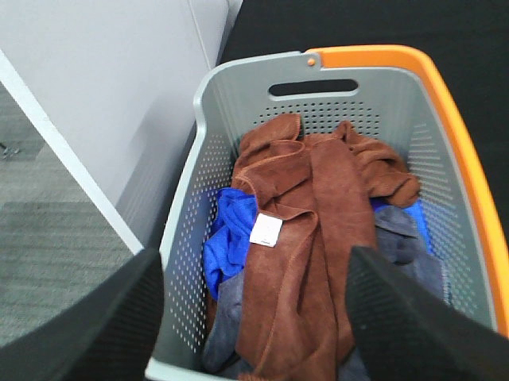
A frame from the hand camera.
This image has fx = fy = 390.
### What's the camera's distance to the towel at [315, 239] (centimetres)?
Estimated at 39.9 cm.

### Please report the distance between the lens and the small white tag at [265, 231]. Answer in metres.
It's about 0.405 m away.

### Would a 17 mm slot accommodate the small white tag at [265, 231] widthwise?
no

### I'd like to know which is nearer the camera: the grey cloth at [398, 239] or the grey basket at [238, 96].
The grey cloth.

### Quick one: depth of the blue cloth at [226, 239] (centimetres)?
Roughly 45.0 cm from the viewpoint.

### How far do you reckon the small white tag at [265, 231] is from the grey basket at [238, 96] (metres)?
Just about 0.202 m.

